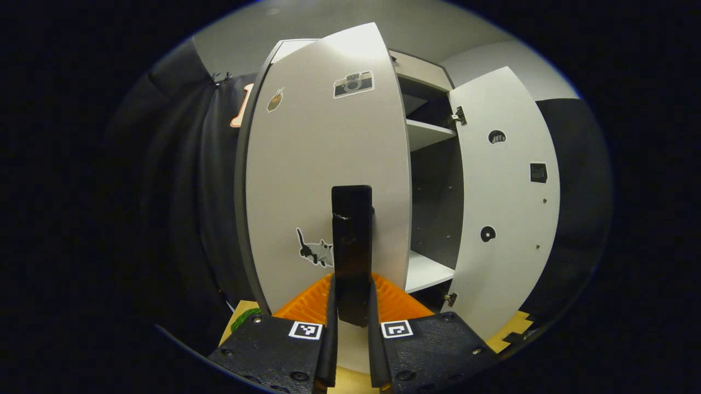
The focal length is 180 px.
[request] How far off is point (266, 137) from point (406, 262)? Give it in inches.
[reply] About 9.9 in.
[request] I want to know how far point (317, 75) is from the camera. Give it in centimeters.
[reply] I'd say 17.8 cm.
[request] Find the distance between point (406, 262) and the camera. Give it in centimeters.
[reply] 14.5 cm, roughly.
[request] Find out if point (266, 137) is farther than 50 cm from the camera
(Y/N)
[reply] N
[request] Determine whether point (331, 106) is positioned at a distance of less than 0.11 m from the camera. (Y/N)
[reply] N
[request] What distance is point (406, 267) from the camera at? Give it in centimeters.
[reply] Estimated at 14.5 cm.
